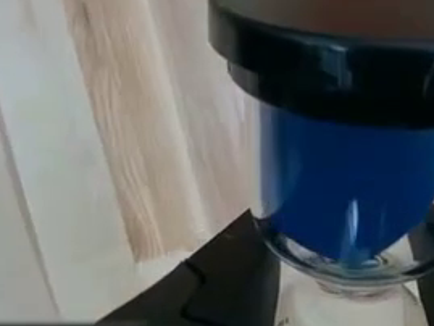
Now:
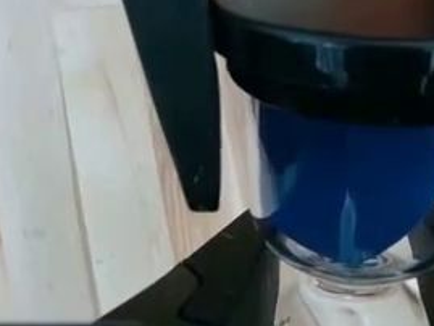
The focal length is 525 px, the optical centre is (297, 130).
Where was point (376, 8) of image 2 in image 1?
on the gripper
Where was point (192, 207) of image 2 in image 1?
moved
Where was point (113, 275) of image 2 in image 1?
[45, 196]
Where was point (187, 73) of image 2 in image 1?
moved
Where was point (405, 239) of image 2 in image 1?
on the gripper
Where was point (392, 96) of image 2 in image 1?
on the gripper
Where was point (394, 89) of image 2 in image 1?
on the gripper
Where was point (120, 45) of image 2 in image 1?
out of view
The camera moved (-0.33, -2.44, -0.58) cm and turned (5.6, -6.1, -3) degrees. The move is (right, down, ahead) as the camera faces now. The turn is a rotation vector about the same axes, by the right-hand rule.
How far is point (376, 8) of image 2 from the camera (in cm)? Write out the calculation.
Same point in image 1: it moves with the camera, so can't triangulate
Depth by eye ≈ 5.9 cm
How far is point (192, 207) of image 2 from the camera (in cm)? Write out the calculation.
Same point in image 1: it moved, so can't triangulate
Depth by eye ≈ 6.6 cm
